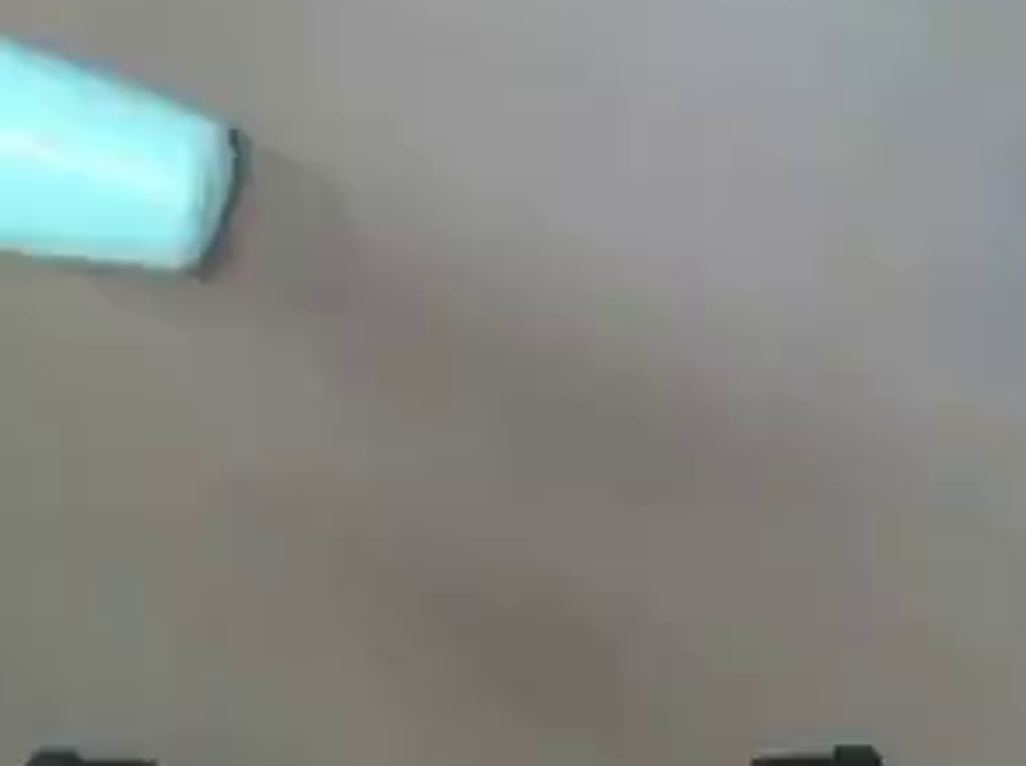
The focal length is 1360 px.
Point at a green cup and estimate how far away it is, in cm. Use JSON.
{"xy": [82, 159], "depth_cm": 45.4}
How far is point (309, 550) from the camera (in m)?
0.528
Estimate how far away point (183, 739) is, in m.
0.546
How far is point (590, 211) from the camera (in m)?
0.498
